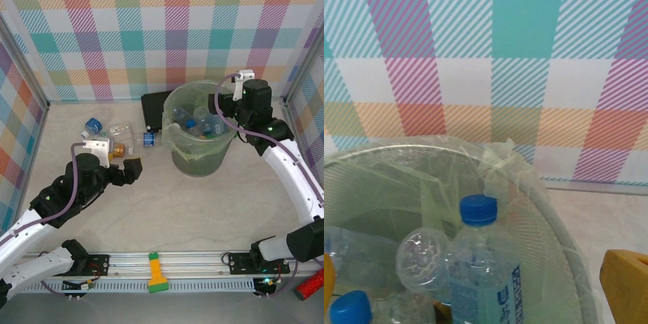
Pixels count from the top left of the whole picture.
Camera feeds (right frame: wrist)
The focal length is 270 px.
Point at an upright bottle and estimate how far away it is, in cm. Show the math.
Location: (479, 267)
Endpoints: (447, 265), (518, 260)
Span in pixels = √((518 − 447)² + (265 − 260)²) = 71 px
Physical span ≈ 6.1 cm
Distance = focal length × physical span / span in pixels = 270 × 6.1 / 71 = 23.2 cm
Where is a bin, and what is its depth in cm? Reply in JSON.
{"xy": [383, 154], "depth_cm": 24.5}
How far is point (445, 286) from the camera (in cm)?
23.8
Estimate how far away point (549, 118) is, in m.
0.474
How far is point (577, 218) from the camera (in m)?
0.499
